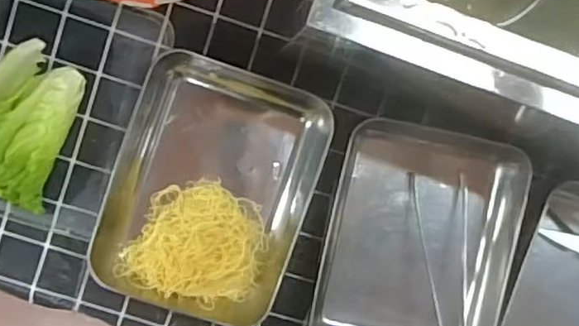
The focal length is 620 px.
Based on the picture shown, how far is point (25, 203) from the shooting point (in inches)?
24.74

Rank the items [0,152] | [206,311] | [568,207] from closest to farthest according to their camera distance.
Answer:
[0,152] < [206,311] < [568,207]

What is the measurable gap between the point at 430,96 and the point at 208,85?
243 mm

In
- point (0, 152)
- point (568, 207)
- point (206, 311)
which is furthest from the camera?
point (568, 207)

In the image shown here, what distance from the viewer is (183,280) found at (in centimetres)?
64.0

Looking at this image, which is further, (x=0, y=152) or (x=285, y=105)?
(x=285, y=105)

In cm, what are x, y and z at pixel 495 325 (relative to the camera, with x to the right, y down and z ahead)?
(21.6, 17.1, 66.6)

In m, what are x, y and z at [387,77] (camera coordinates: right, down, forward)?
(0.106, -0.092, 0.677)

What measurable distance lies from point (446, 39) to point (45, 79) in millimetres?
391

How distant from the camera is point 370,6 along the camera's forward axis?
42.1 centimetres

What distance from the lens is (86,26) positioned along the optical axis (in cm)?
63.9

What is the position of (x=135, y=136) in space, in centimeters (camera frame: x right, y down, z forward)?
(-15.7, -2.7, 62.5)

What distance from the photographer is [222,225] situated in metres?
0.65

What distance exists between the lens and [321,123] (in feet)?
2.11

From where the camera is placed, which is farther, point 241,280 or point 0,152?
point 241,280

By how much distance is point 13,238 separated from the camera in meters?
0.66

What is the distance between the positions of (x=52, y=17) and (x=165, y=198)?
0.730 ft

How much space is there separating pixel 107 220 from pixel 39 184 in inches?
3.16

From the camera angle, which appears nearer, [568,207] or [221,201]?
[221,201]

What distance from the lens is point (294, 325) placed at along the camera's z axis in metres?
0.69

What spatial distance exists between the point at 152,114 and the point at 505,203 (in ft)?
1.26

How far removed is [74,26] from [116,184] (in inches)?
6.82

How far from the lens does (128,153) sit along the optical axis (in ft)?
2.05
